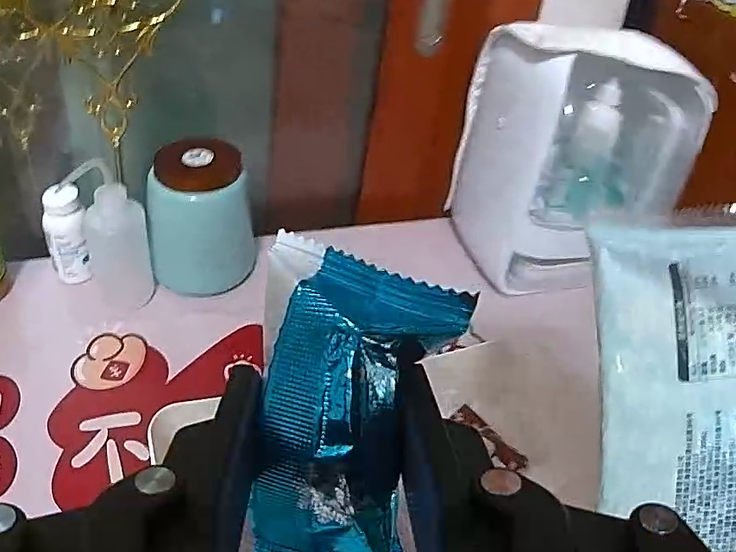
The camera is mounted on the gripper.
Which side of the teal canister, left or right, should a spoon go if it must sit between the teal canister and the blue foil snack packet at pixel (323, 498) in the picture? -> Right.
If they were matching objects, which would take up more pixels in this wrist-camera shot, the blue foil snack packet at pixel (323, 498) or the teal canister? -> The blue foil snack packet.
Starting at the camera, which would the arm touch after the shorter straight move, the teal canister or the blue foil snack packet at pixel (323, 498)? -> The blue foil snack packet.
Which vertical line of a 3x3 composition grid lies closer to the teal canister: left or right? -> Left.
